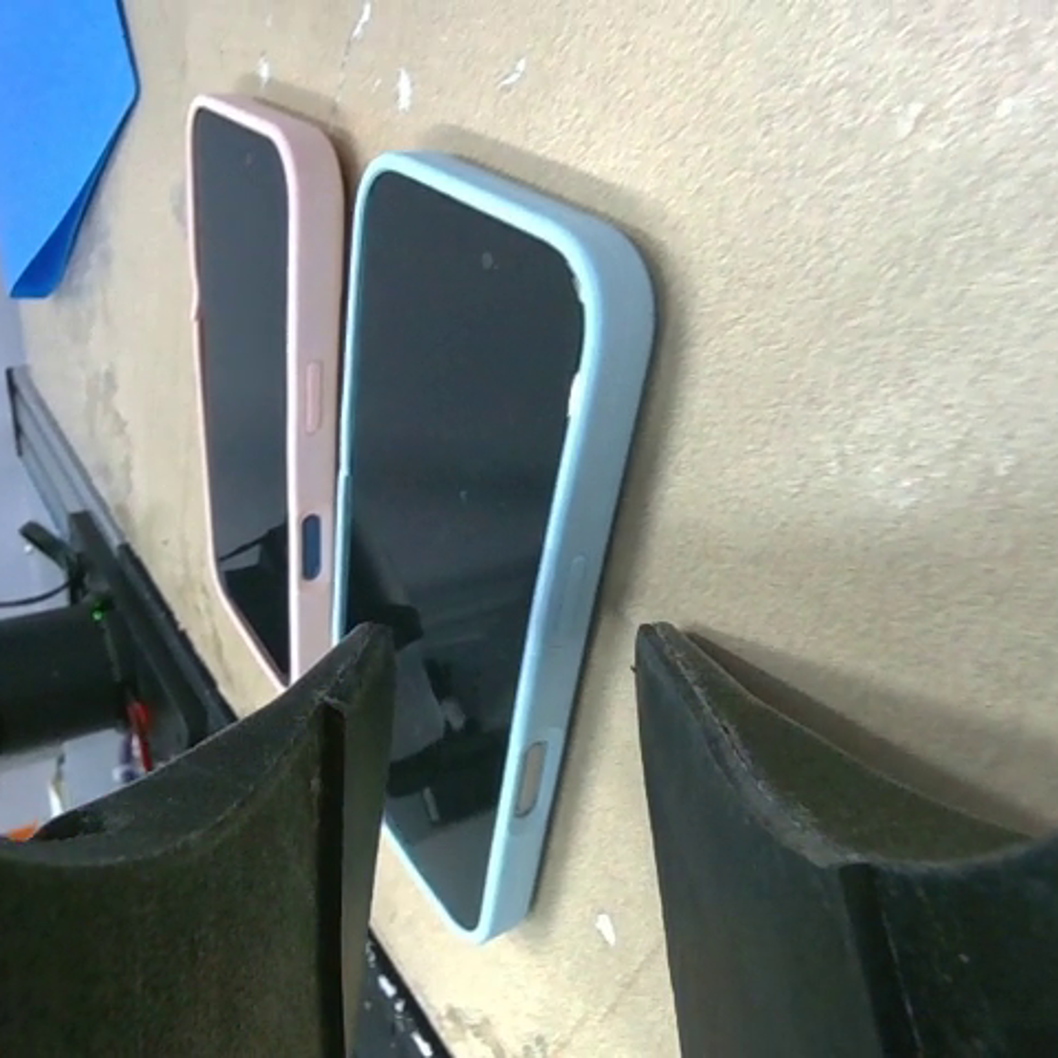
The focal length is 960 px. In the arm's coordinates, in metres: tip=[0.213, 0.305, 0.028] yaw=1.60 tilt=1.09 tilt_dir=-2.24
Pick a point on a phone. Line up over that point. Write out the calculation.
Phone: pixel (499, 285)
Going straight down, the gripper lands at: (562, 630)
Error right in the picture ≈ -0.012 m
Error up in the picture ≈ 0.053 m
Picture right, in the arm's axes = (cos(yaw), sin(yaw)) = (cos(1.60), sin(1.60)) = (-0.029, 1.000)
Picture up, in the arm's axes = (-sin(yaw), cos(yaw)) = (-1.000, -0.029)
Move = error right × picture right + error up × picture up = -0.012 × (-0.029, 1.000) + 0.053 × (-1.000, -0.029) = (-0.053, -0.014) m
New position = tip + move = (0.213, 0.305) + (-0.053, -0.014) = (0.160, 0.291) m
Length of the move = √((-0.053)² + (-0.014)²) = 0.055 m
Lined up before the move (within 0.02 m)? 0.055 ≥ 0.02, so no
